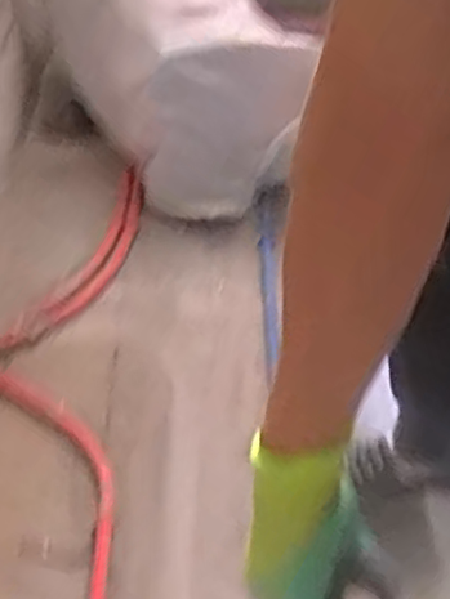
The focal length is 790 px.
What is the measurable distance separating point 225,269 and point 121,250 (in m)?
0.157

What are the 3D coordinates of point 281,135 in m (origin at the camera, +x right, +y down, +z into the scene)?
(0.086, -0.245, 1.196)

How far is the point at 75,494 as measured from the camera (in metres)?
0.890

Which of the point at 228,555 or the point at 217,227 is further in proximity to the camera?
the point at 217,227

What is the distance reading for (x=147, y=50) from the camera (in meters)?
1.159

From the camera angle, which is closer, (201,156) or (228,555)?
(228,555)

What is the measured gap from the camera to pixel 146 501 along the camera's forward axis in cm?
88.8

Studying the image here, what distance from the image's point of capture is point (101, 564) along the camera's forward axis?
83.0cm

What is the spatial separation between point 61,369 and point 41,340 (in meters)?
0.054

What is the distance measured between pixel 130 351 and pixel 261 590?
63.9 cm

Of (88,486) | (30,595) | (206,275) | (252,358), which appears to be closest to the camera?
(30,595)

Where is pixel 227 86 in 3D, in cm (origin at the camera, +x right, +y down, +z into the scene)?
(0.4, -31.0, 117.2)

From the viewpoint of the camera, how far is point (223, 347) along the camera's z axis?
1.068 m

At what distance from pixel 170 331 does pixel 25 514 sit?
1.078 feet

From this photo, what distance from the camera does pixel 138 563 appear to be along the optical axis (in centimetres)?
82.9

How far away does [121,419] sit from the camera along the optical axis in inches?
38.45

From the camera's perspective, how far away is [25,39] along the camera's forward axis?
1.385m

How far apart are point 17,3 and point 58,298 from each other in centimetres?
55.4

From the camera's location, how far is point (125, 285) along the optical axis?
1.153 metres

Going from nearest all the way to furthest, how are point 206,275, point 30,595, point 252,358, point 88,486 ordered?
point 30,595, point 88,486, point 252,358, point 206,275

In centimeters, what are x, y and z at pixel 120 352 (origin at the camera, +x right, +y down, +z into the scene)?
(-13.9, 7.1, 106.2)

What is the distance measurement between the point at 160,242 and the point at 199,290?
0.113 m

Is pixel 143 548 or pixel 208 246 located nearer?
pixel 143 548
